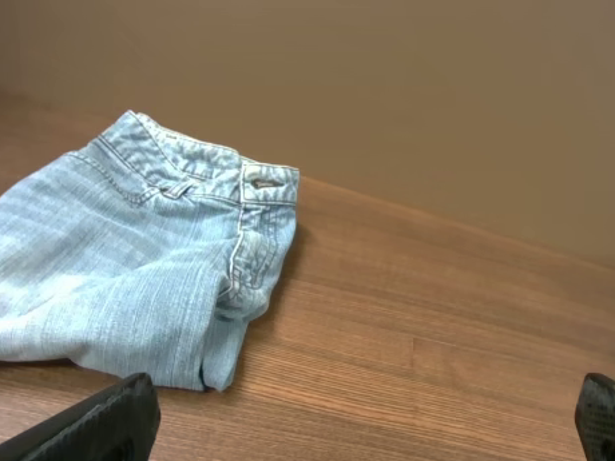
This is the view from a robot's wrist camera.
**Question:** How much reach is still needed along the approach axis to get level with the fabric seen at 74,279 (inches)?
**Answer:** 7

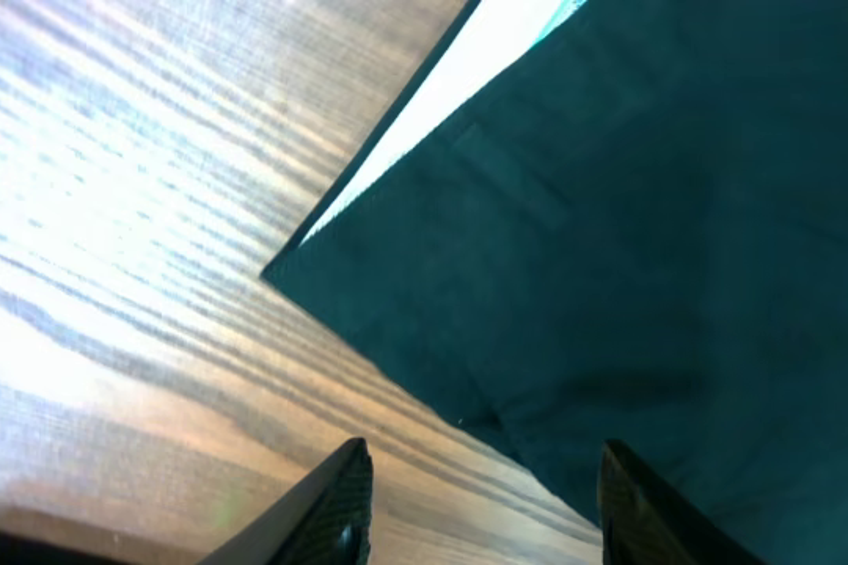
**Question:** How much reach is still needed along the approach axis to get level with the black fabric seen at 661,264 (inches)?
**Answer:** 4

